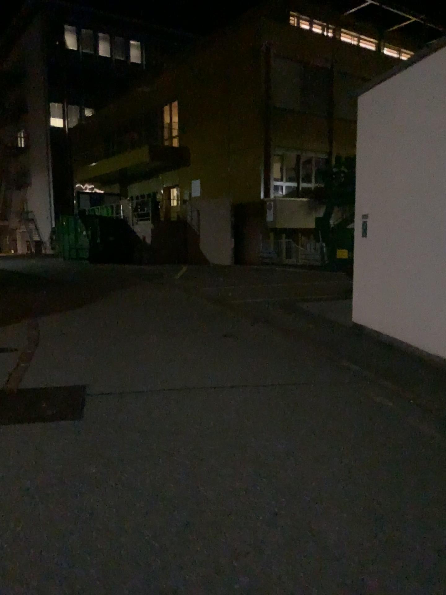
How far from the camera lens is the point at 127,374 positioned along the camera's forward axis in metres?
4.72

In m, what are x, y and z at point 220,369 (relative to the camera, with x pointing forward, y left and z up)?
(4.91, 0.01, -0.79)

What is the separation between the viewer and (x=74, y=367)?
4.94 metres

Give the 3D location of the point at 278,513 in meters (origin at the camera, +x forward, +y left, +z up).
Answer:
(2.54, -0.29, -1.15)

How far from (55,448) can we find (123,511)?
2.96 feet

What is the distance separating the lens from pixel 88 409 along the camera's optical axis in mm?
3879

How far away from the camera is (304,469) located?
3.02 meters

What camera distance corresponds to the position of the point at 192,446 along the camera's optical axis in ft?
10.8

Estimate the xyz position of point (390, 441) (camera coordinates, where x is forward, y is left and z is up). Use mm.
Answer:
(3463, -1188, -1063)

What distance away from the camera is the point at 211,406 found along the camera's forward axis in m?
4.00

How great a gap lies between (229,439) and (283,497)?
78 centimetres

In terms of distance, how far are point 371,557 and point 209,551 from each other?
0.74m

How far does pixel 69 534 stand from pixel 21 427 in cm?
142

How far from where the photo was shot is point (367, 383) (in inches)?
183

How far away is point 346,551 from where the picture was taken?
2268 millimetres

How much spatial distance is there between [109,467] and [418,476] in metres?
1.88

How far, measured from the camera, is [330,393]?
439 cm
